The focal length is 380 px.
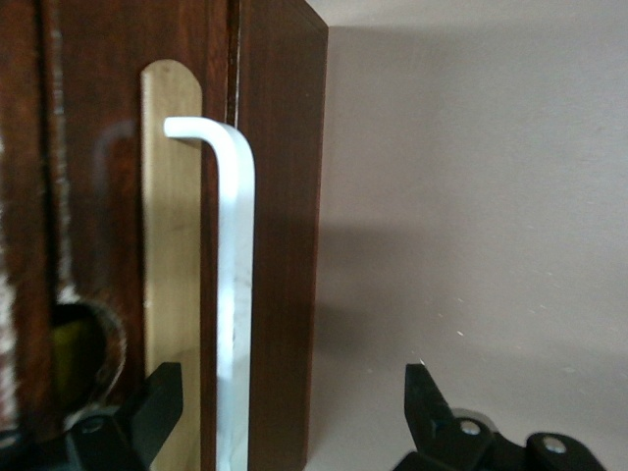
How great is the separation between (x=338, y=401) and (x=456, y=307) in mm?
121

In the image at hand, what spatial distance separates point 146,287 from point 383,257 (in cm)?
17.2

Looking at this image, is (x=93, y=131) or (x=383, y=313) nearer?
(x=93, y=131)

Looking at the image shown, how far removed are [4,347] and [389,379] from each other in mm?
237

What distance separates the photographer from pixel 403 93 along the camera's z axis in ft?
0.833

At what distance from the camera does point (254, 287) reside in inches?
8.20

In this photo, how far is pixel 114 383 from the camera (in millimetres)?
131

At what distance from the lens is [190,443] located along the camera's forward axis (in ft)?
0.544

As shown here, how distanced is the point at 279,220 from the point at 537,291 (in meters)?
0.165

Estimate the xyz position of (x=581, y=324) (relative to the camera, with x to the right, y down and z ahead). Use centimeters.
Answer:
(15.9, 5.1, 22.6)

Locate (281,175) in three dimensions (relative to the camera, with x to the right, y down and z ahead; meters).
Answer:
(-0.021, -0.038, 0.226)

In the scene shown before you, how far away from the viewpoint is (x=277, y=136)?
218mm

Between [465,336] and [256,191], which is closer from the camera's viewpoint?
[256,191]

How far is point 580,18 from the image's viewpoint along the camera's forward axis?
0.211 metres

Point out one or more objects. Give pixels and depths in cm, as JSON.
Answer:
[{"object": "drawer", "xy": [99, 196], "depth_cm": 12.1}, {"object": "handle", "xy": [235, 275], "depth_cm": 13.5}]

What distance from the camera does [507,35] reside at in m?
0.226

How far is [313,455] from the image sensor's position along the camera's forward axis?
0.315 metres

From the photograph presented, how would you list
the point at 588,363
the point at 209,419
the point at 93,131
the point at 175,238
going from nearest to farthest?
the point at 93,131
the point at 175,238
the point at 209,419
the point at 588,363
